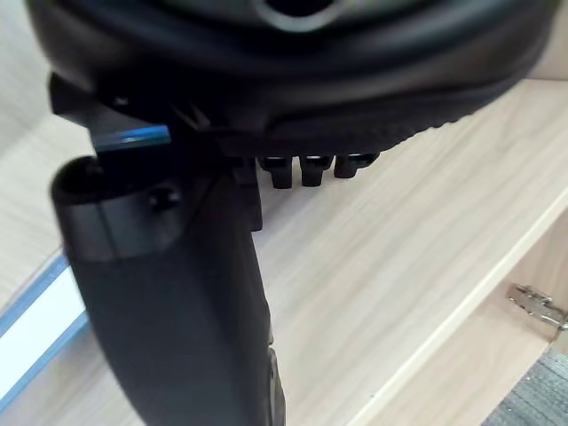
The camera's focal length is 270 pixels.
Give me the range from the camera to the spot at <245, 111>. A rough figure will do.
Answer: The depth is 51 mm.
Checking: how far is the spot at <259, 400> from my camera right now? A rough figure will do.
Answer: It's about 70 mm away.
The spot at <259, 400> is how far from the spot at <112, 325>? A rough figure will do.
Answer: Close to 42 mm.
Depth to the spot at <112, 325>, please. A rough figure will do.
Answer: I'd say 52 mm.
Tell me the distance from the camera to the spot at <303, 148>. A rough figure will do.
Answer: It's about 67 mm away.
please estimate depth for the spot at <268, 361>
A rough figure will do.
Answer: Depth: 75 mm.
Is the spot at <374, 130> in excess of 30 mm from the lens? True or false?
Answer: true
